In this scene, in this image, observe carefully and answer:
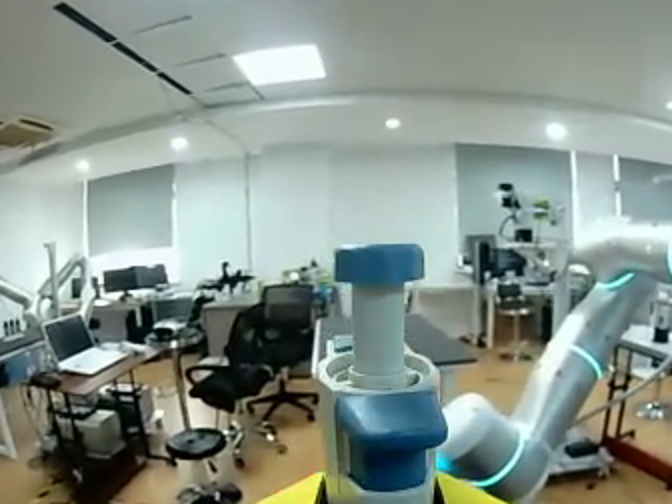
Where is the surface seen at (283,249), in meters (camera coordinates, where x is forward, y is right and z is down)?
(5.273, -0.657, -0.044)

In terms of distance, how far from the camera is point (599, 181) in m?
5.05

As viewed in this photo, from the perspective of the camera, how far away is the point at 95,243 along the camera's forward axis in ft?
18.69

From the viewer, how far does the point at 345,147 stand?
17.084 ft

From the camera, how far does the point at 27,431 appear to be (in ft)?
8.47

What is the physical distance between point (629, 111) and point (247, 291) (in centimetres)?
455.4

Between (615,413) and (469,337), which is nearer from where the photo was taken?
(615,413)

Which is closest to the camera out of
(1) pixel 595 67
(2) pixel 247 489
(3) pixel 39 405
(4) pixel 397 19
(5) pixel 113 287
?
(2) pixel 247 489

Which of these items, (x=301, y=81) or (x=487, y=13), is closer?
(x=487, y=13)

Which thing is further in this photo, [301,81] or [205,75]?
[301,81]

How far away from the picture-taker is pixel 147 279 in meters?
5.51

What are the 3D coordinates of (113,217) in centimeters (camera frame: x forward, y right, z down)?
(565.9, -328.3, -61.9)

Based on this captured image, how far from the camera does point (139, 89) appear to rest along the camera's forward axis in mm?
2995

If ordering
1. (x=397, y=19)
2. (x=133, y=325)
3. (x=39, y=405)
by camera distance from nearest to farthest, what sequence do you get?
(x=397, y=19) < (x=39, y=405) < (x=133, y=325)

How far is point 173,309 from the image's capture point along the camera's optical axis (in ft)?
16.42

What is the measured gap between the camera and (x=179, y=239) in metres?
5.55

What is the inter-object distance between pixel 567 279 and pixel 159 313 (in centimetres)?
463.0

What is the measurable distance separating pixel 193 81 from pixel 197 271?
3.02m

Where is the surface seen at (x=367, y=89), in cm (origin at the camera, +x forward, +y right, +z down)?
(357.9, 24.5, -145.7)

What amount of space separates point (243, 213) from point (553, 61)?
4045 mm

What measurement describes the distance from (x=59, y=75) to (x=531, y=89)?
374.8 cm

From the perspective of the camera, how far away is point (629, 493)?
152.6cm

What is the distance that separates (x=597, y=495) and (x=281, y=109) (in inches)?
149.26
